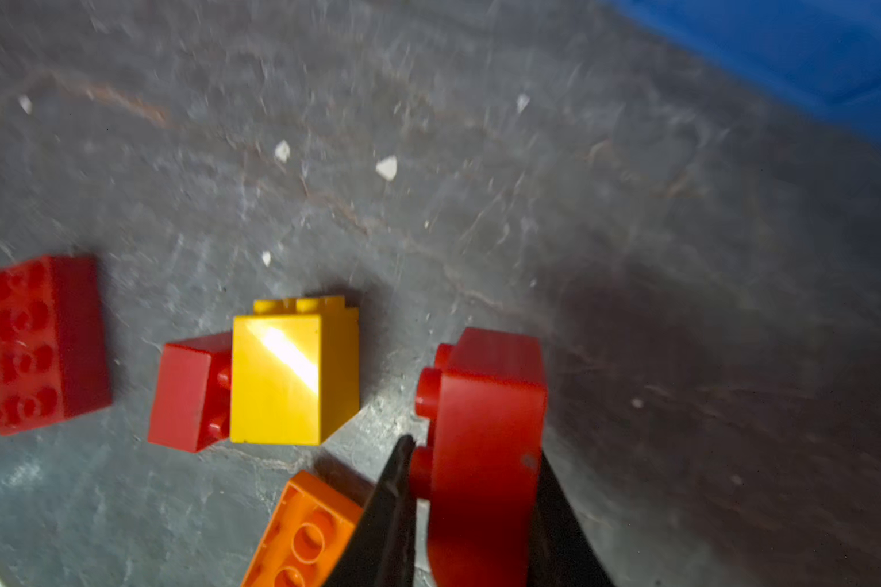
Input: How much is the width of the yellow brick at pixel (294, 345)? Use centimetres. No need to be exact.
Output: 4 cm
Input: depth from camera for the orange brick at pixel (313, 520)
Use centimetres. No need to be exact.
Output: 14 cm
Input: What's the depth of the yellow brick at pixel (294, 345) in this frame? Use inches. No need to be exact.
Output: 5 in
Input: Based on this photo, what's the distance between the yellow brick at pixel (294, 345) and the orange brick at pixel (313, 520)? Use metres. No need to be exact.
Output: 0.07 m
